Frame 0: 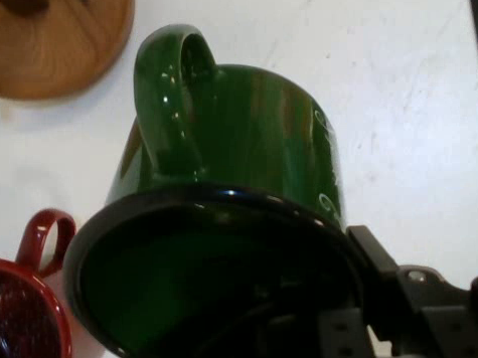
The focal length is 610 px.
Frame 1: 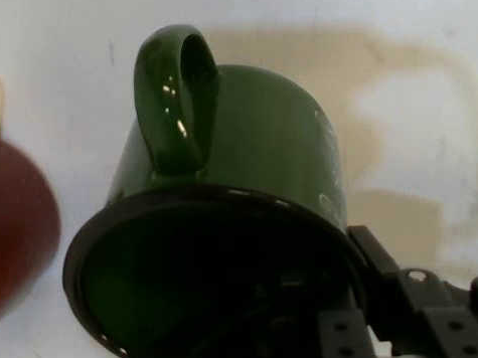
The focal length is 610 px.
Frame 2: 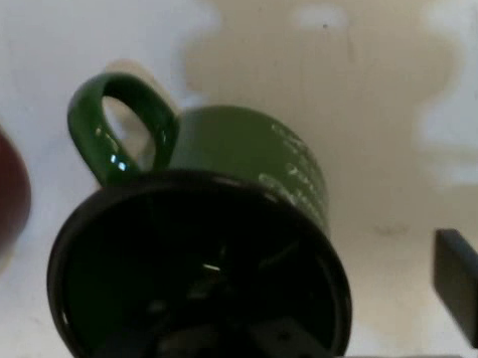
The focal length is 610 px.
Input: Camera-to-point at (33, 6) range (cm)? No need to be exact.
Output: 23cm.
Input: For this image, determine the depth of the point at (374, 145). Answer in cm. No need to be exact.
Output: 23cm.
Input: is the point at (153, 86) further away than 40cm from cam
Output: No.
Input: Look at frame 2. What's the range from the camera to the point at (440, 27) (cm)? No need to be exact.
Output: 21cm.
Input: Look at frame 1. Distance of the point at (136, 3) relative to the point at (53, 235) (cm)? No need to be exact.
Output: 12cm.
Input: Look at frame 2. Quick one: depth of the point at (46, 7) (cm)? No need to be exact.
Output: 23cm.
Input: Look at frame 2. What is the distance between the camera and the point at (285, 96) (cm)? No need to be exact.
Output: 23cm.
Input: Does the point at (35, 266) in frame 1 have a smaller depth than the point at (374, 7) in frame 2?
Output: No.
